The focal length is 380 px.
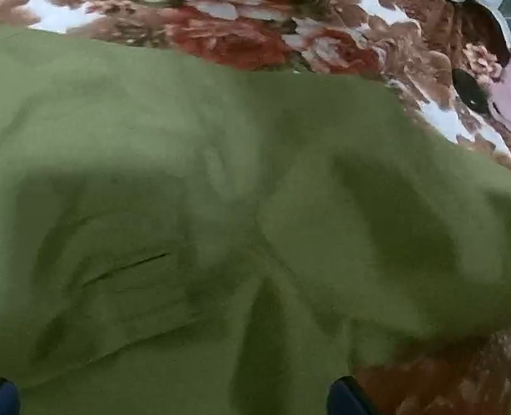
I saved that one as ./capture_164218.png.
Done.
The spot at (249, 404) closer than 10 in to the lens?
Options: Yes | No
Yes
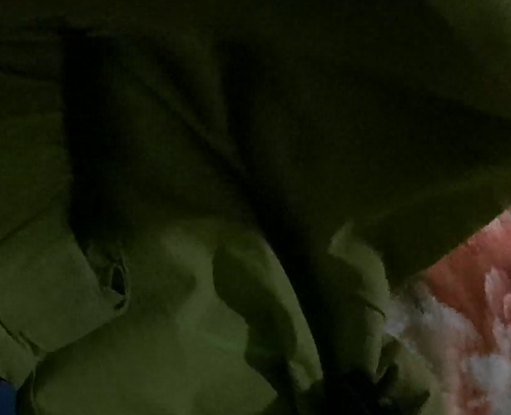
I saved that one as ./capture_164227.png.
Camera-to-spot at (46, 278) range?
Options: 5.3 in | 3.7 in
3.7 in
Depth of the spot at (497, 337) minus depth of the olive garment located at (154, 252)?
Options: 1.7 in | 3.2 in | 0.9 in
0.9 in
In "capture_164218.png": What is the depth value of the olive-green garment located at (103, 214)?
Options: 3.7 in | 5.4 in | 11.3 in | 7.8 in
7.8 in
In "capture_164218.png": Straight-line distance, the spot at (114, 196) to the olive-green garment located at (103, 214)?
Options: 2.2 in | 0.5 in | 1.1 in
0.5 in
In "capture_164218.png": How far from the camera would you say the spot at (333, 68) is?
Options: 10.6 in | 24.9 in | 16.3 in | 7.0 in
16.3 in
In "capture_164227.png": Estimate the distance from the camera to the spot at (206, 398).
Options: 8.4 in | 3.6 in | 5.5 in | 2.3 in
3.6 in
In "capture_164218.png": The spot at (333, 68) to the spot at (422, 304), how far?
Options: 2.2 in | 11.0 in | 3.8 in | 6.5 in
11.0 in
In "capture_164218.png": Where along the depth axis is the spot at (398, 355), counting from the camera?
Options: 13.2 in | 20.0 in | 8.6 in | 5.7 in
8.6 in
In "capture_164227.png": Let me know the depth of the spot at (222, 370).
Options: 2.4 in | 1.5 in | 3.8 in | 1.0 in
3.8 in
